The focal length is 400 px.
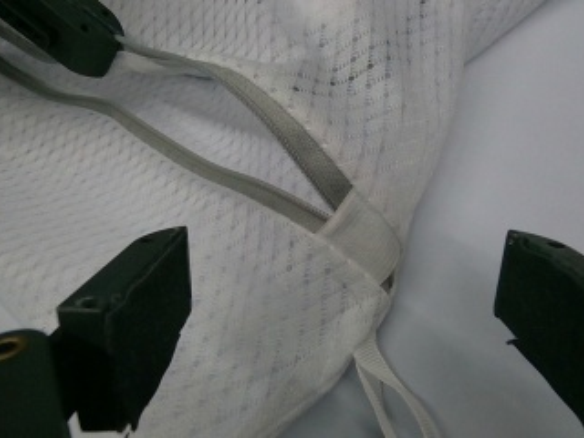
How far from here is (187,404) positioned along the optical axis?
0.10m

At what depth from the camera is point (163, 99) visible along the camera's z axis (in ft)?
0.59

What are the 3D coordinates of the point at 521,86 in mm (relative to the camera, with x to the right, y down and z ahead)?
(102, -59, 172)

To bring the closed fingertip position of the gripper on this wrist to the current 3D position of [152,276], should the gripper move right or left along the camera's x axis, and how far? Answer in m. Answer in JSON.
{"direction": "left", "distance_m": 0.038}

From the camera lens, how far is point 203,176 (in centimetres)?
15.7

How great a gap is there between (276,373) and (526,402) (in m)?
0.07

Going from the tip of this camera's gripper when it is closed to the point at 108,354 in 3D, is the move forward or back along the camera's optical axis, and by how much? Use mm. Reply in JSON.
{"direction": "back", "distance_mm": 50}

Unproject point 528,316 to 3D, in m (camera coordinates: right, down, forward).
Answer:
(0.049, 0.020, 0.080)

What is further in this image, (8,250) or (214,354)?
(8,250)

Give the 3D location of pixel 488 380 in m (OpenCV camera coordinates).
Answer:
(0.056, 0.046, 0.110)

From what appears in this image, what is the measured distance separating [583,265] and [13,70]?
0.826 feet

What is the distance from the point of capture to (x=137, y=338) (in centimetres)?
6.8

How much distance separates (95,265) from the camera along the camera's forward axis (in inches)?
5.46

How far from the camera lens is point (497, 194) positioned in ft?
0.47

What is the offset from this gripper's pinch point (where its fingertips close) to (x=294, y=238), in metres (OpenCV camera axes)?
(-0.011, -0.001, 0.009)

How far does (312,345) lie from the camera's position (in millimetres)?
100

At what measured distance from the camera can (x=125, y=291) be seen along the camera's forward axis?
65 millimetres

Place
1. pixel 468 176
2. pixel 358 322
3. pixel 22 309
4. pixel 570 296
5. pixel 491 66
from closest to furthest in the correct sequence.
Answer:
pixel 570 296
pixel 358 322
pixel 22 309
pixel 468 176
pixel 491 66

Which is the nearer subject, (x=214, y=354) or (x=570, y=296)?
(x=570, y=296)

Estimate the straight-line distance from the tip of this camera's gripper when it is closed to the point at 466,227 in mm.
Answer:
56

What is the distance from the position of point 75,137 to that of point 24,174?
2.7 centimetres

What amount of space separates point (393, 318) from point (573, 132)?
0.11m

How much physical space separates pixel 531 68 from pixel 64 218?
21.5cm

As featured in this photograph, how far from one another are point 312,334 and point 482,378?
0.05m

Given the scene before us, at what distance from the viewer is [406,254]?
13.6 cm

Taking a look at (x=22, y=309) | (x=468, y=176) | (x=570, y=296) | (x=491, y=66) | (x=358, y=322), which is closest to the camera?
(x=570, y=296)

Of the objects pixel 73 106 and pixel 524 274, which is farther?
pixel 73 106
